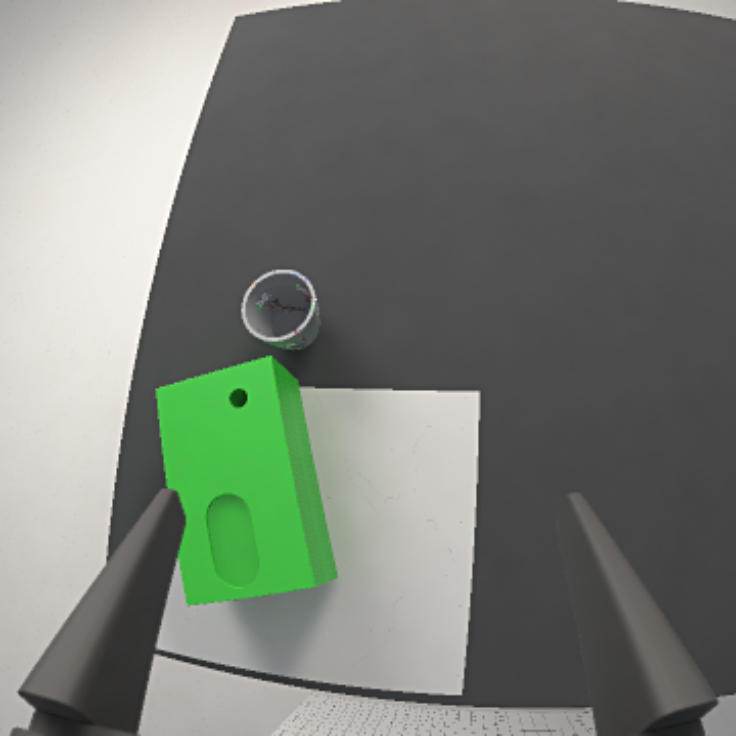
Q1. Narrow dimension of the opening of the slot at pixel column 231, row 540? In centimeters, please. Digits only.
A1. 3.7

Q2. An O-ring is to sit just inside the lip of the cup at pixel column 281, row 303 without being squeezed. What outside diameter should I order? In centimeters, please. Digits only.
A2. 5.9

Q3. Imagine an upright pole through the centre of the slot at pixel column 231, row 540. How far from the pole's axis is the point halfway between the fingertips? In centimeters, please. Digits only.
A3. 14.4

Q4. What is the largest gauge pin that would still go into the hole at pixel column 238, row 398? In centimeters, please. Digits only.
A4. 1.6

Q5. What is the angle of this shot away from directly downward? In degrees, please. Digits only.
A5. 19

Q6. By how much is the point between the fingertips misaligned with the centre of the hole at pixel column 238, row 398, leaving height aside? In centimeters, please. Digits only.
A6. 17.0

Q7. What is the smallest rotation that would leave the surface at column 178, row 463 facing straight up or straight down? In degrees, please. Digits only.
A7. 0

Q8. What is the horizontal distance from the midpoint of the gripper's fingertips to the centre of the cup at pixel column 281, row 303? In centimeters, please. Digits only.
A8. 21.4

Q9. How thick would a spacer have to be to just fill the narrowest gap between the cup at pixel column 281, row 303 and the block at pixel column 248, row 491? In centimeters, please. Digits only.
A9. 1.9

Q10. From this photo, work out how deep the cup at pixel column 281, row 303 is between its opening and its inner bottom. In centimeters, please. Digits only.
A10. 4.8

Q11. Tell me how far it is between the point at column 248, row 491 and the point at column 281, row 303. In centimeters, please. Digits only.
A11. 18.6

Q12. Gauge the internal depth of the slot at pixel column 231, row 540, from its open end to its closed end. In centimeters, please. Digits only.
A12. 0.4

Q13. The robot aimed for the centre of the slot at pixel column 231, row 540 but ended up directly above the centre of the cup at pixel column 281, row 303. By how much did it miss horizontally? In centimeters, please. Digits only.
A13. 19.4

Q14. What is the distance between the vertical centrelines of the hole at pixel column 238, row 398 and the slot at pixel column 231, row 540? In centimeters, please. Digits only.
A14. 10.9

